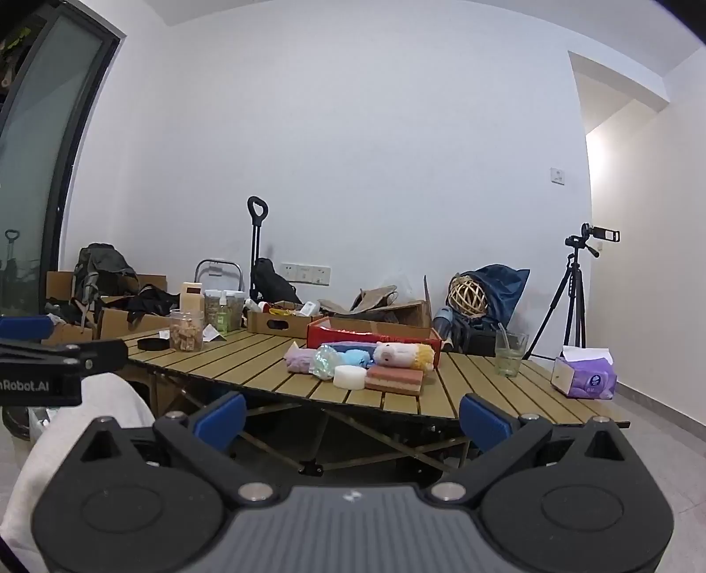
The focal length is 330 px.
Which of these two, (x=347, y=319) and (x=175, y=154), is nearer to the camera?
(x=347, y=319)

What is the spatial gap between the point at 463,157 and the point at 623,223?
1.818 meters

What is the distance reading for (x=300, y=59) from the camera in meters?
1.482

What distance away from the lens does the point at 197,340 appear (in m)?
0.697

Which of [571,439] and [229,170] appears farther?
[229,170]

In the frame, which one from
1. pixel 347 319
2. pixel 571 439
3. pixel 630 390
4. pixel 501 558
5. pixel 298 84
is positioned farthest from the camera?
pixel 630 390

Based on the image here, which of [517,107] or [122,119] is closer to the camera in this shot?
[517,107]

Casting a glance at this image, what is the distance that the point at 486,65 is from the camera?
136.8 cm

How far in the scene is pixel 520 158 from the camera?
55.68 inches

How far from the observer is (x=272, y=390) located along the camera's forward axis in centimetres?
51.9

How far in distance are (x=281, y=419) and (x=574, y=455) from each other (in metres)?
0.634

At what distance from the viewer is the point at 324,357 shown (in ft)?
1.966

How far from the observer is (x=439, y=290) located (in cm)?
152.8

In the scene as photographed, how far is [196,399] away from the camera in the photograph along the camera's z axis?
610mm

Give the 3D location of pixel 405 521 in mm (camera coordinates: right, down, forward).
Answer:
(9, 35, 48)

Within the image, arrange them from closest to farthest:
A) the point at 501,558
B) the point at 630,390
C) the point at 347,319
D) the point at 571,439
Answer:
the point at 501,558 → the point at 571,439 → the point at 347,319 → the point at 630,390

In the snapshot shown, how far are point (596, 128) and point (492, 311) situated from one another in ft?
9.672

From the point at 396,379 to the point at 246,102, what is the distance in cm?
182.2

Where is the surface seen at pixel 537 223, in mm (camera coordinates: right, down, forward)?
(932, -479, 1435)

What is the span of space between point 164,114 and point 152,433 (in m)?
2.379

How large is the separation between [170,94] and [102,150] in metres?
0.594

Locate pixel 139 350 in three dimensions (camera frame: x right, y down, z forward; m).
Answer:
(-0.491, 0.075, 0.631)

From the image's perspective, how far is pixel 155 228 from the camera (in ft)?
5.454
